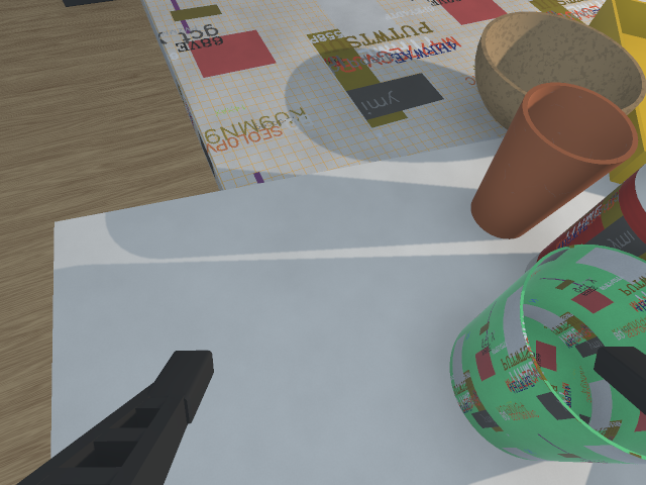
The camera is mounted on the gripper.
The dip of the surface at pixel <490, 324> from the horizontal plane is 88°.
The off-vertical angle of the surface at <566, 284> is 2°.
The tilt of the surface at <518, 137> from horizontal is 84°.
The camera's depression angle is 59°.
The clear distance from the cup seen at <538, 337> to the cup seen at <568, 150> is 4.8 cm.
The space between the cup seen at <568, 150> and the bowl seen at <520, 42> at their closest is 2.6 cm.
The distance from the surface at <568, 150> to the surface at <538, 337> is 12.8 cm.
